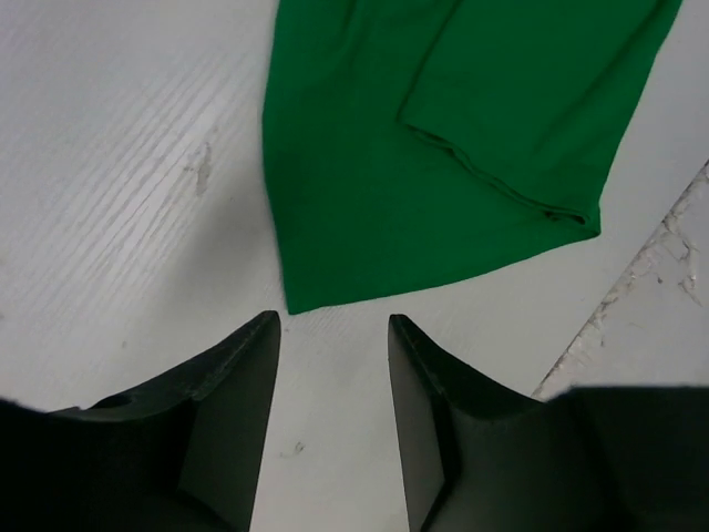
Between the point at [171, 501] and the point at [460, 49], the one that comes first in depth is the point at [171, 501].
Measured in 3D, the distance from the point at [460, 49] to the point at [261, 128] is 5.0 in.
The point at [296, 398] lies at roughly 11.1 in from the camera.
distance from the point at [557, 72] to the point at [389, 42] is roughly 4.5 in
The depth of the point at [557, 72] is 10.8 in.
